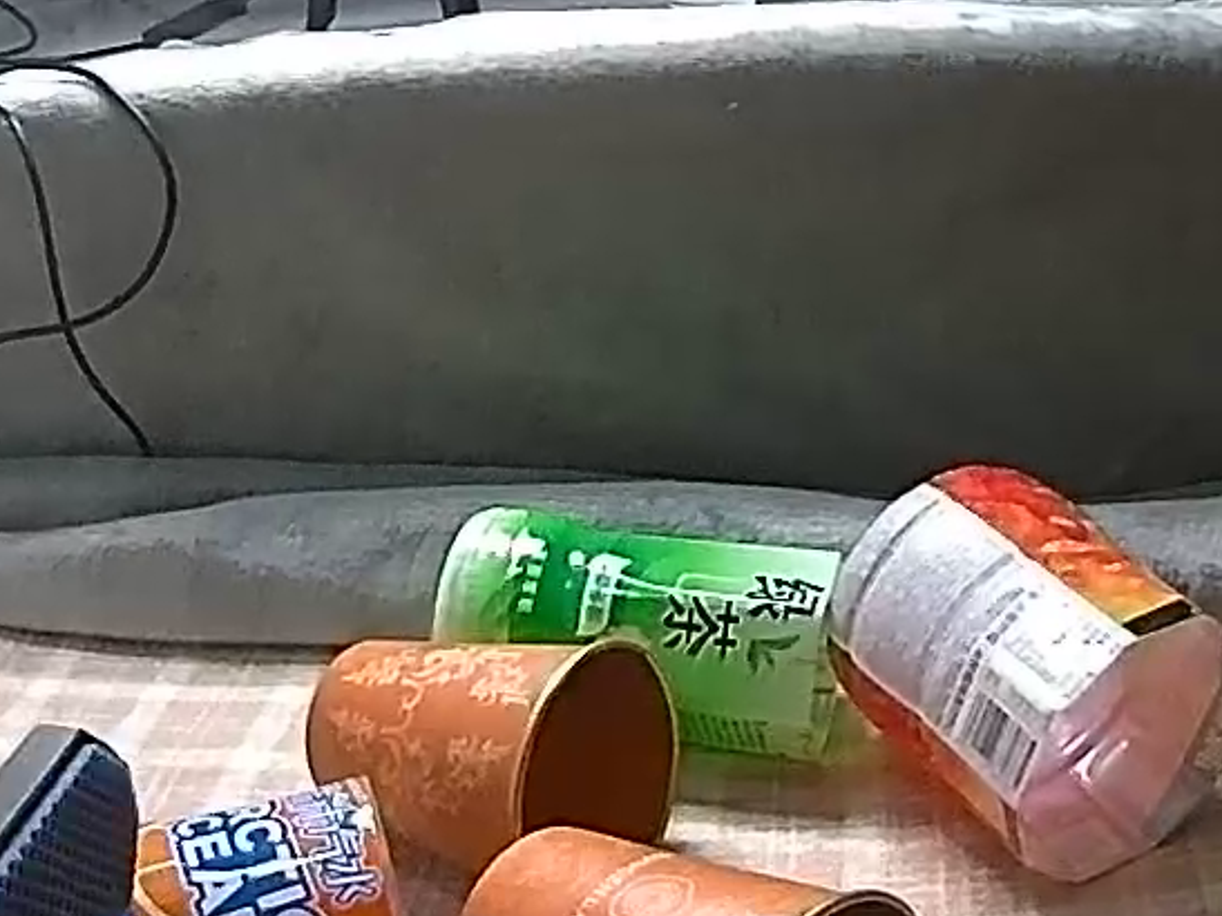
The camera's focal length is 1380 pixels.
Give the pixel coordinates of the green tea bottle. [664, 613]
